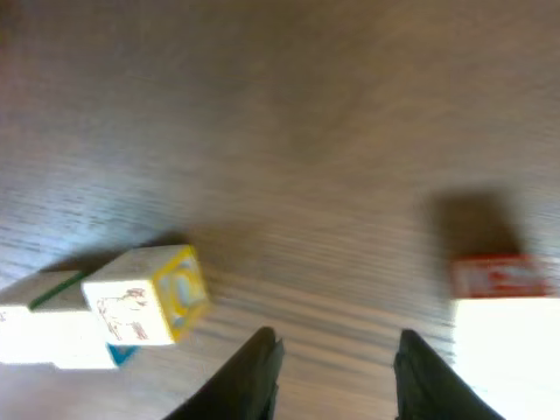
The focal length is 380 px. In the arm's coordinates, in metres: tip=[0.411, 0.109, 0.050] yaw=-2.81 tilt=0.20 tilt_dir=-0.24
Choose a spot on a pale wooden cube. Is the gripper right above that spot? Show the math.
Pale wooden cube: at (72, 333)
Going straight down, the gripper lands at: (360, 249)
Error right in the picture ~ -0.113 m
Error up in the picture ~ -0.032 m
Picture right, in the arm's axes = (cos(yaw), sin(yaw)) = (cos(-2.81), sin(-2.81)) = (-0.946, -0.326)
Picture up, in the arm's axes = (-sin(yaw), cos(yaw)) = (0.326, -0.946)
Move = error right * picture right + error up * picture up = -0.113 * (-0.946, -0.326) + (-0.032) * (0.326, -0.946) = (0.096, 0.067) m
New position = tip + move = (0.411, 0.109) + (0.096, 0.067) = (0.507, 0.176) m
Length of the move = sqrt(0.096**2 + 0.067**2) = 0.117 m
Lined up (within 0.02 m)? 0.117 >= 0.02, so no
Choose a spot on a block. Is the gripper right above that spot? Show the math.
Block: at (145, 292)
Going straight down, the gripper lands at: (360, 249)
Error right in the picture ~ -0.076 m
Error up in the picture ~ -0.010 m
Picture right, in the arm's axes = (cos(yaw), sin(yaw)) = (cos(-2.81), sin(-2.81)) = (-0.946, -0.326)
Picture up, in the arm's axes = (-sin(yaw), cos(yaw)) = (0.326, -0.946)
Move = error right * picture right + error up * picture up = -0.076 * (-0.946, -0.326) + (-0.010) * (0.326, -0.946) = (0.069, 0.034) m
New position = tip + move = (0.411, 0.109) + (0.069, 0.034) = (0.480, 0.143) m
Length of the move = sqrt(0.069**2 + 0.034**2) = 0.077 m
Lined up (within 0.02 m)? 0.077 >= 0.02, so no
